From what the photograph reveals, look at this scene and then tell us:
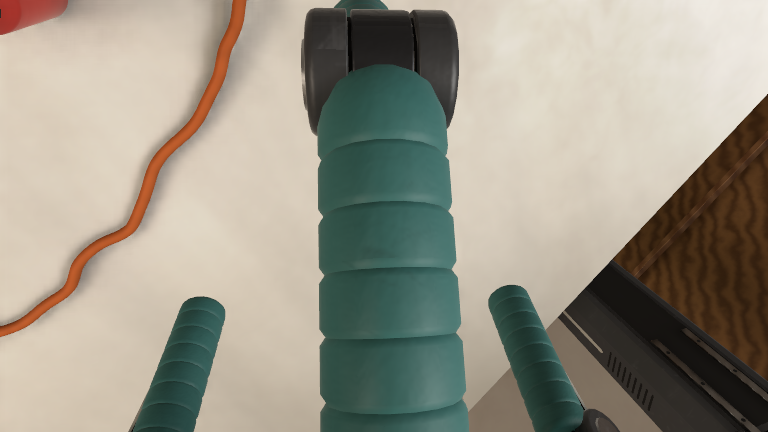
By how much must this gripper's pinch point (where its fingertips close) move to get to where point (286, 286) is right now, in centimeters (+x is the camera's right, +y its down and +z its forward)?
(-8.2, 5.9, 27.5)

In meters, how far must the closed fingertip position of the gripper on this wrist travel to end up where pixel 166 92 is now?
0.237

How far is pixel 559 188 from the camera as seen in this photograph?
17.53 inches

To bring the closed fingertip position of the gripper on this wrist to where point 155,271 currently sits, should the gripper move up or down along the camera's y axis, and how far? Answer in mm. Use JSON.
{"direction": "down", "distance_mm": 40}

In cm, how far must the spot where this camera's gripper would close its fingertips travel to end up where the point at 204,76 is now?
23.0

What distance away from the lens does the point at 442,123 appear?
45 mm

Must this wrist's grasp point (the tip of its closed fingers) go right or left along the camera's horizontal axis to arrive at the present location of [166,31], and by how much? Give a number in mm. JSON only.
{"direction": "left", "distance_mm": 132}

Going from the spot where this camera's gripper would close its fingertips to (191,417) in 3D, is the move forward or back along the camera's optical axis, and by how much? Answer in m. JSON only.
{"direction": "back", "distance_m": 0.018}

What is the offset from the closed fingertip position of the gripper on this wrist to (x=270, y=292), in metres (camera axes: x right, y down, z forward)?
(-0.096, 0.065, 0.273)

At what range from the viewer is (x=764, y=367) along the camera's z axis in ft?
2.988

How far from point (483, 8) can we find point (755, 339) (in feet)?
3.361

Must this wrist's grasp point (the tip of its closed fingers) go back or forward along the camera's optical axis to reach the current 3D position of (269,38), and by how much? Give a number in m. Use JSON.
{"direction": "forward", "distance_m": 0.172}

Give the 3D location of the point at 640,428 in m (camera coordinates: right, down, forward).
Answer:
(0.756, 0.627, 1.308)

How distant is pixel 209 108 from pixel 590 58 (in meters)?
0.315

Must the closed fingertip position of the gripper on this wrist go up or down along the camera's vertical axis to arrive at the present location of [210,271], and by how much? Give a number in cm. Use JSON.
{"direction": "down", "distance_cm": 4.2}

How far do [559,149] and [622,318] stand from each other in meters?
0.469

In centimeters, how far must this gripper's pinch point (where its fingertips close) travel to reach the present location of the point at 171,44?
23.5

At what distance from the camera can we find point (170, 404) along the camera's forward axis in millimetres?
111

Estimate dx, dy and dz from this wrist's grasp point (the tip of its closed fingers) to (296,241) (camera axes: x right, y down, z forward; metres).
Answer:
(-0.069, 0.017, 0.256)

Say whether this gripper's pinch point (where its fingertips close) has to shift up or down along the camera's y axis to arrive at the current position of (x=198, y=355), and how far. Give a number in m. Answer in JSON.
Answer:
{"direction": "down", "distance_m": 0.034}
